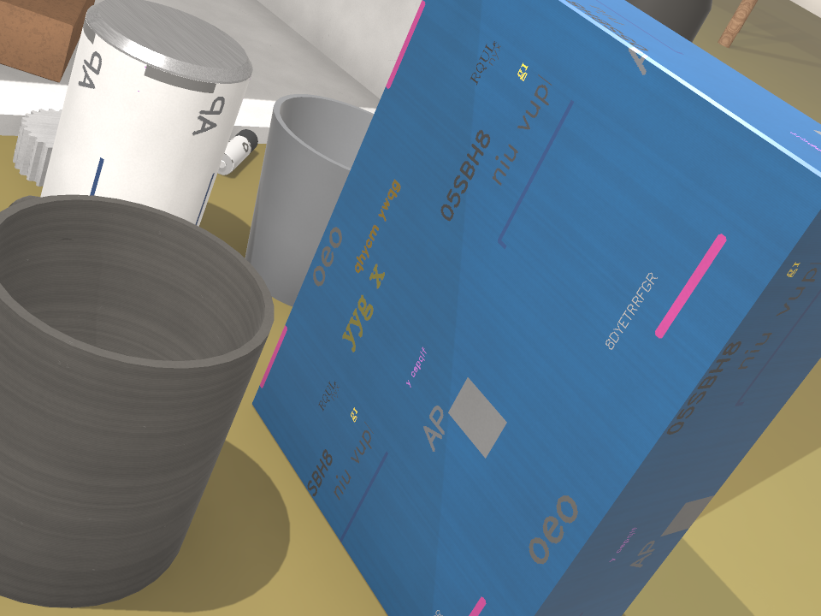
1. between the spot at (292, 276) and the battery located at (238, 151) which is further from camera
battery located at (238, 151)
2. What's the length of the vector from the spot at (189, 190) to the mug located at (108, 416) in inches? Digits only.
8
3. Please report the distance between the lens and the spot at (528, 436). Measure in inches. Digits only.
11
